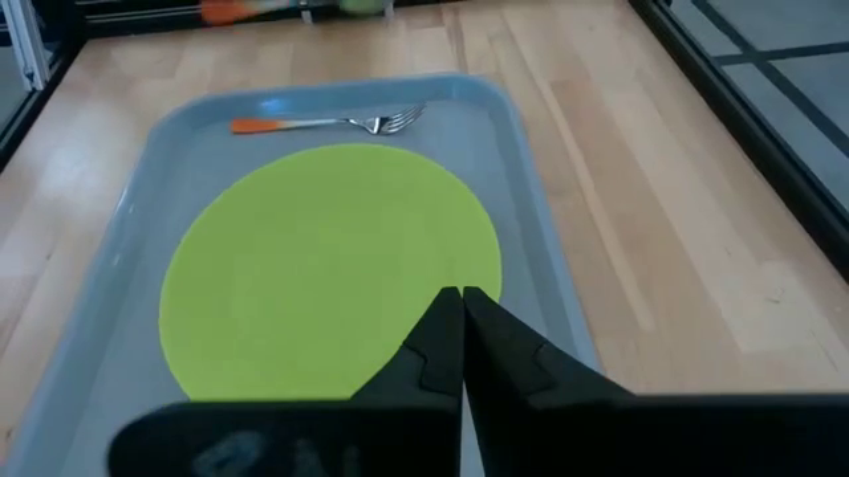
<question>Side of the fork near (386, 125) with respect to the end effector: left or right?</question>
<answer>Left.</answer>
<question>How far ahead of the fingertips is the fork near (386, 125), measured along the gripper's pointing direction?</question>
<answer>Approx. 0.349 m.</answer>
